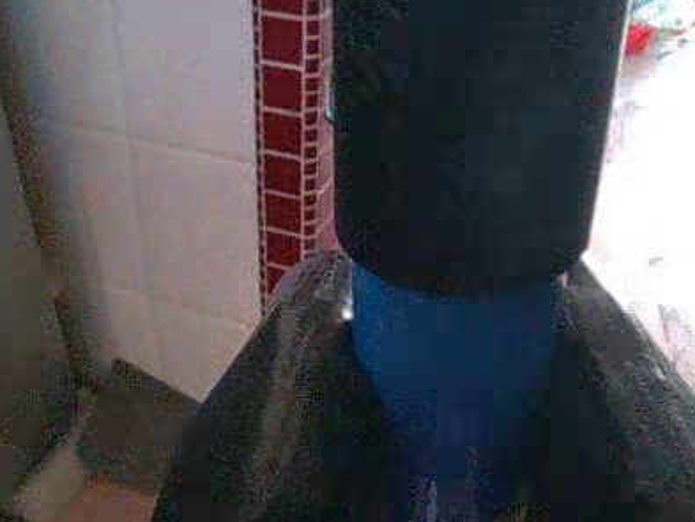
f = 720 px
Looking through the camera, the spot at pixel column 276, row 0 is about 666 millimetres away.
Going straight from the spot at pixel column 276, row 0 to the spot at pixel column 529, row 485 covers 651 millimetres.
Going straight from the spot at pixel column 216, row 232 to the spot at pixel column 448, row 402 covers 791 millimetres.
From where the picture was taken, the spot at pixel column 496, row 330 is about 63 millimetres away.
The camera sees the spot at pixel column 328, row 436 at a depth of 63 millimetres.
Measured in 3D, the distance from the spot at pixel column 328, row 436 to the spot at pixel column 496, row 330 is 17 millimetres.
